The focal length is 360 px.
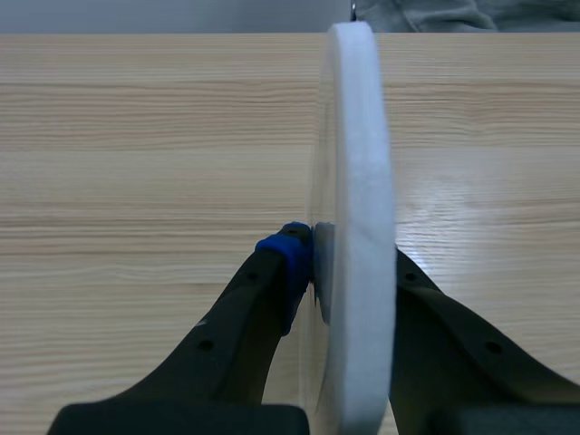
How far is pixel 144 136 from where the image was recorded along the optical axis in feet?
0.904

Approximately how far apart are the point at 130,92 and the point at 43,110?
2.79 inches

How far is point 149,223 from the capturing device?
0.237 metres

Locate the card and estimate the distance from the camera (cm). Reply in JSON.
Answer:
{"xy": [358, 227], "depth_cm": 7.7}

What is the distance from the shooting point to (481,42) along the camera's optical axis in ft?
1.085

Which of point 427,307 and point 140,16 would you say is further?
point 140,16

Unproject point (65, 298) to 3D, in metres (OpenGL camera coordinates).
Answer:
(-0.136, -0.045, -0.212)

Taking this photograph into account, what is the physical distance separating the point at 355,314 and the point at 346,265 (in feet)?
0.035

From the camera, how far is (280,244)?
0.141m

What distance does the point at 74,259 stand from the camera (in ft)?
0.737

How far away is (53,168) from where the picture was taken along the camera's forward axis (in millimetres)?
261

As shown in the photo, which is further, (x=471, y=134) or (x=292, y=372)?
(x=471, y=134)

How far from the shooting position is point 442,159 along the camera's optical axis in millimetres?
262

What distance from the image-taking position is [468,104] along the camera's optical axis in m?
0.290

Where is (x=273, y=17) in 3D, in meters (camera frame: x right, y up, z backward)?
(-0.024, 0.252, -0.431)

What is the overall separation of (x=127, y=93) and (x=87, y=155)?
6.9 centimetres

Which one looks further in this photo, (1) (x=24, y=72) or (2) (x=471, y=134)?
(1) (x=24, y=72)

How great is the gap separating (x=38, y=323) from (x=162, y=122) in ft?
0.542
